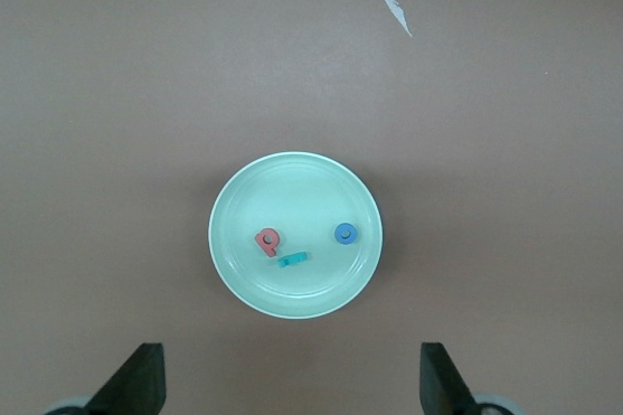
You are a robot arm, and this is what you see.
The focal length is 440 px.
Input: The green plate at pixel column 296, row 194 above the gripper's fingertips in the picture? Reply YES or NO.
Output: YES.
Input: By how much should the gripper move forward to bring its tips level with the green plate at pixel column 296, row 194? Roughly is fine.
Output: About 35 cm.
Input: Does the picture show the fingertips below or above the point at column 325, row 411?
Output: Above.
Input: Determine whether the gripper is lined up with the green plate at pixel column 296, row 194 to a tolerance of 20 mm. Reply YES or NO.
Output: NO.
